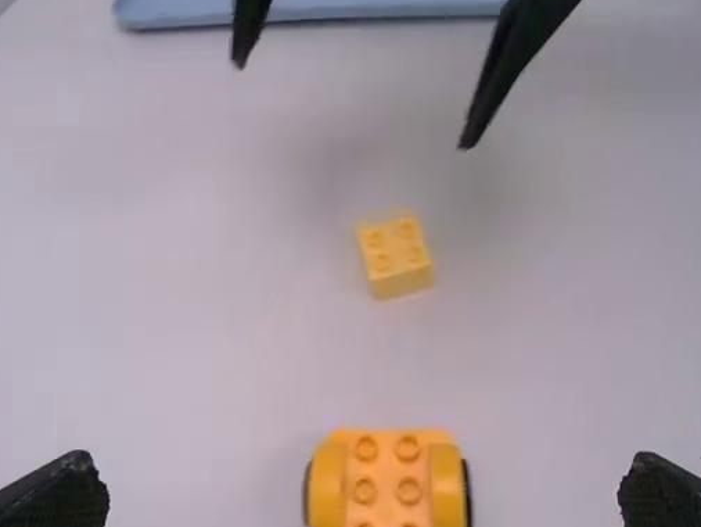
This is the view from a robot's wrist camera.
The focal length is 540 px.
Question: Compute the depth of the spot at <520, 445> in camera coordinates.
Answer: 22.0 cm

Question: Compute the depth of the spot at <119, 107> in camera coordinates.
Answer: 41.4 cm

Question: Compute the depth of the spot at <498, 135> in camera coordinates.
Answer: 34.0 cm

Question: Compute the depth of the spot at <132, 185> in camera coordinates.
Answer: 35.5 cm

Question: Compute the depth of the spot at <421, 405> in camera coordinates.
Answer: 23.6 cm

